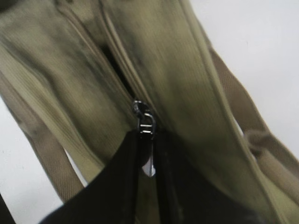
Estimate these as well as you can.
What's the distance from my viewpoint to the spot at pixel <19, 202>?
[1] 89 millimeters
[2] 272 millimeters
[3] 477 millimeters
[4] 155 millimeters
2
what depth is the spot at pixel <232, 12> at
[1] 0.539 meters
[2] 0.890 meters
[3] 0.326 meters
3
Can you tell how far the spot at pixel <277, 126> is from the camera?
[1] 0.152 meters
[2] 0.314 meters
2
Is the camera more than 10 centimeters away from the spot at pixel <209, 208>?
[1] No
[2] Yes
1
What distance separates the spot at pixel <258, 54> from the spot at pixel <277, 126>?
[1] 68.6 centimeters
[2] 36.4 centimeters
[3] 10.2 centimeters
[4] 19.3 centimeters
3
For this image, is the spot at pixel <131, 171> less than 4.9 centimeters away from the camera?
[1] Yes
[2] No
2
